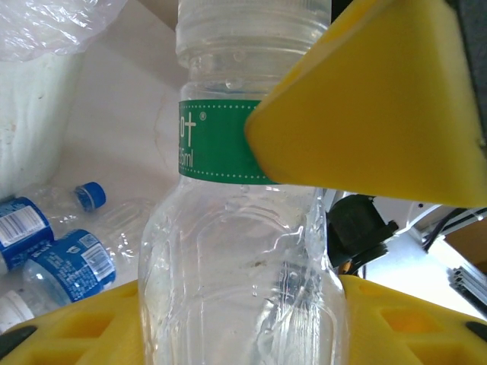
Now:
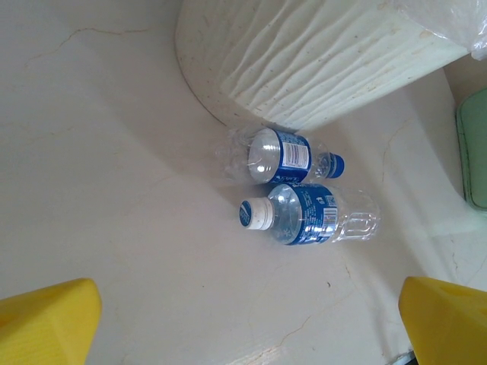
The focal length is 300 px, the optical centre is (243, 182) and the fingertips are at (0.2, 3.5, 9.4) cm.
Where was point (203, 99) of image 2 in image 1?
out of view
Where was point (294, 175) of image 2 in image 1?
[38, 240]
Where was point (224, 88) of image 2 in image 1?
out of view
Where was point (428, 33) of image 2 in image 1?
out of view
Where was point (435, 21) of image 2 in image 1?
out of view
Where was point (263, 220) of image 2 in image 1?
[17, 317]
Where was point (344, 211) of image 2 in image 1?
[111, 238]
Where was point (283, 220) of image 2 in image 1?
[50, 292]
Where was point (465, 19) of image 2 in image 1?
out of view
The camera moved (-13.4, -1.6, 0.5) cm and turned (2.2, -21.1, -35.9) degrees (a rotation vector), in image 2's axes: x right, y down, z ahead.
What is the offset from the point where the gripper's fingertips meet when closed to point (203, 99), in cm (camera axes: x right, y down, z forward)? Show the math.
Same point in image 1: out of view, so can't triangulate
Estimated depth ≈ 32.2 cm
Right of the camera = (x − centre x) × depth / focal length = (203 − 243) × 32.2 / 300 = -4.3 cm
Down from the camera = (y − centre y) × depth / focal length = (99 − 182) × 32.2 / 300 = -8.9 cm
From the fingertips = (right, down, depth) − fingertips = (-4.3, -8.9, 32.2) − (0.2, 3.5, 9.4) = (-4.5, -12.4, 22.8) cm
Between the fingers? no
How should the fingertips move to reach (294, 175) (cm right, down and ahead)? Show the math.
Same point in image 1: (38, 240)
Lens distortion: small
Without the rotation = (38, 240) rotated by (-2.2, 21.1, 35.9) degrees = (168, 161)
Parallax in x = 168 − 294 = -126 px
Pixels from centre = 168 − 243 = -75 px
Depth = (focal length × move right − pixels from centre × move ahead) / parallax = (300 × (-13.4) − (-75) × 0.5) / (-126) = (-4020 − (-37.5)) / (-126) = -3982.5 / (-126) = 31.6 cm
Right of the camera = (x − centre x) × depth / focal length = (294 − 243) × 31.6 / 300 = 5.4 cm
Down from the camera = (y − centre y) × depth / focal length = (175 − 182) × 31.6 / 300 = -0.7 cm
From the fingertips = (right, down, depth) − fingertips = (5.4, -0.7, 31.6) − (0.2, 3.5, 9.4) = (5.2, -4.2, 22.2) cm
Between the fingers? no
